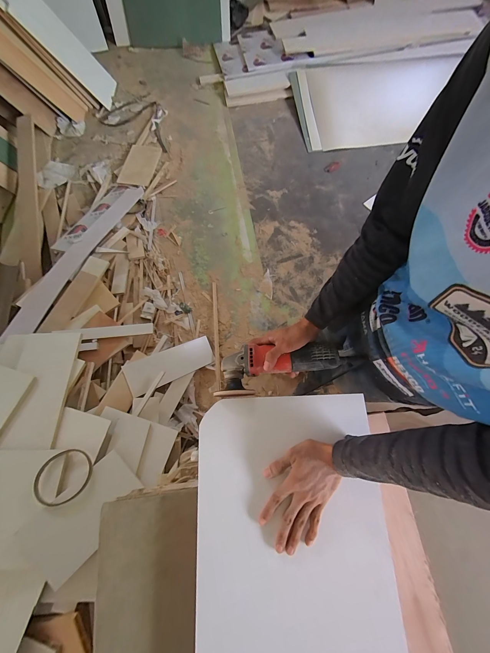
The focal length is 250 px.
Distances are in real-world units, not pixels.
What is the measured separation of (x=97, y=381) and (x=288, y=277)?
111.9 cm

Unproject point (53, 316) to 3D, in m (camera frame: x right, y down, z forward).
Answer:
(-0.887, -0.045, 1.149)

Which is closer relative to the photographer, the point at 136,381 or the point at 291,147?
the point at 136,381

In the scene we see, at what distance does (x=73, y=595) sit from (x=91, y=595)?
5.2 centimetres

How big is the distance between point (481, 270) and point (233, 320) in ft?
3.93

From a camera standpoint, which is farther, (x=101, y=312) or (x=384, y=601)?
(x=101, y=312)

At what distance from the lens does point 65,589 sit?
2.419ft

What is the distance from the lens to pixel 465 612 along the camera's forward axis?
0.45 meters

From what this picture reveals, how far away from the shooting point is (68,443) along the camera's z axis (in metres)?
0.86

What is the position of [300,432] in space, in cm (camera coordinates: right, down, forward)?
(10.5, 20.3, 47.2)

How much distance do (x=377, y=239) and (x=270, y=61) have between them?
2325 mm

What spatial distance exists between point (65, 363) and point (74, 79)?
2108 mm

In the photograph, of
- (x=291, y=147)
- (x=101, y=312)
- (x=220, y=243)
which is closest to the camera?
(x=101, y=312)

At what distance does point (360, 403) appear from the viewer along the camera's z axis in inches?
18.91

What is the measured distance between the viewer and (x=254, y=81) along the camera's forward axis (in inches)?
72.49

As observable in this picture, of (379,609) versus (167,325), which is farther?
(167,325)

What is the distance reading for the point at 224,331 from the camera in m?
1.37

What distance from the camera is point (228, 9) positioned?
174.7cm

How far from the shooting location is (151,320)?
4.407 ft

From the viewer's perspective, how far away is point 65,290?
120.4 cm

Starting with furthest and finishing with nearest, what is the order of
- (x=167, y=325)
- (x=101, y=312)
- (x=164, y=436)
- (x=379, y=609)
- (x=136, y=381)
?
1. (x=167, y=325)
2. (x=101, y=312)
3. (x=136, y=381)
4. (x=164, y=436)
5. (x=379, y=609)

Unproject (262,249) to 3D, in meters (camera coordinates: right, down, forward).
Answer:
(0.107, -0.467, 1.510)

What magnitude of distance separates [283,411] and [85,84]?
8.656 feet
